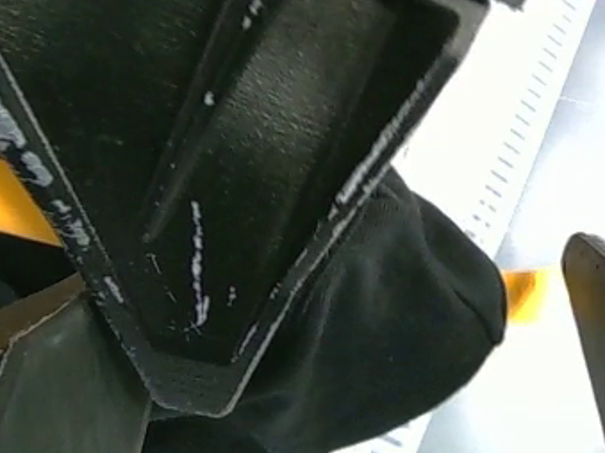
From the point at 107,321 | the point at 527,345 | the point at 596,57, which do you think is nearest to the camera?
the point at 107,321

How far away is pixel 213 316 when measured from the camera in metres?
0.110

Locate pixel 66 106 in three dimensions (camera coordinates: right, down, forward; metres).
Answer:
(-0.028, -0.015, 0.087)

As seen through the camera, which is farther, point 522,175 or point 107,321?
point 522,175

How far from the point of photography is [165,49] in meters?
0.083

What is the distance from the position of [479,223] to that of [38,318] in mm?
367

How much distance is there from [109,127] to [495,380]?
0.388m

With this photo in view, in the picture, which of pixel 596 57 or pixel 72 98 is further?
pixel 596 57

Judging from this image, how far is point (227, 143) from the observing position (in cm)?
9.1

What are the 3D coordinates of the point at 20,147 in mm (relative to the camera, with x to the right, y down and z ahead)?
(-34, -10, 88)

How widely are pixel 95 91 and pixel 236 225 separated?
0.026 metres

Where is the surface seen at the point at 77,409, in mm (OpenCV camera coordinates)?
(-31, 25, 103)

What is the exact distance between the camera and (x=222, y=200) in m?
0.097

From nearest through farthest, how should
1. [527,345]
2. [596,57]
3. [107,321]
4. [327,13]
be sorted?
[327,13]
[107,321]
[527,345]
[596,57]

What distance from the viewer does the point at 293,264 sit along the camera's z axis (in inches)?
4.08

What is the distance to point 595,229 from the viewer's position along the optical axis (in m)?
0.467

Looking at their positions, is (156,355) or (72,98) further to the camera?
(156,355)

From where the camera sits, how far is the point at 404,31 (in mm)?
81

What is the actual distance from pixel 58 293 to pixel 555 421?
408 millimetres

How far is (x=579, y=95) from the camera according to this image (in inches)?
18.47

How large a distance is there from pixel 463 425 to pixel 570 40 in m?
0.273

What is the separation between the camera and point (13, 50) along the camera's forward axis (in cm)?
8.2
